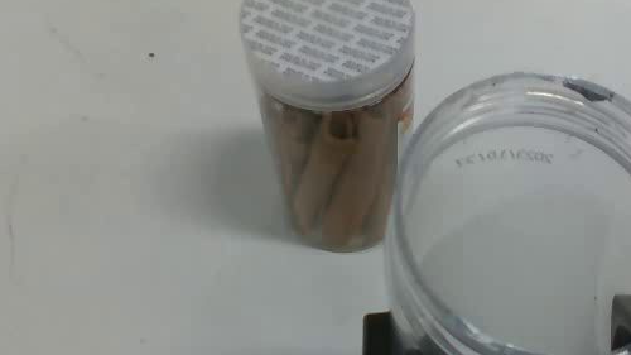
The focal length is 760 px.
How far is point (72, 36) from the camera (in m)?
0.43
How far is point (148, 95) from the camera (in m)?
0.41
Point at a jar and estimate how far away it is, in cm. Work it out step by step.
Location: (324, 20)
Edge pixels: (259, 103), (412, 103)
Size in the image = 412 - 259 = 153 px
Actual size ≈ 5.9 cm
Distance = focal length × actual size / size in the image = 760 × 5.9 / 153 = 29.3 cm
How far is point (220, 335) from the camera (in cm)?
34.3
